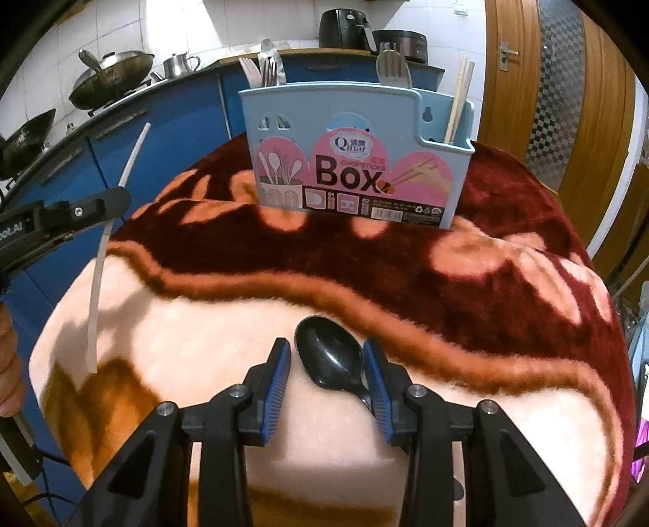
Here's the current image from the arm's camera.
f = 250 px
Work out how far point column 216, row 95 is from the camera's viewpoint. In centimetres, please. I'd estimate 48.1 centimetres.
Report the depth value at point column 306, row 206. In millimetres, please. Point column 306, row 206 sits about 215 millimetres away.
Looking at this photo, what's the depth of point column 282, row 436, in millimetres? I'd say 96 millimetres.
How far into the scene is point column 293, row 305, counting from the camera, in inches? 5.7 inches.
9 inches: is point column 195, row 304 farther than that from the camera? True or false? False
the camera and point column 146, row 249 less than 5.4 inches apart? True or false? False
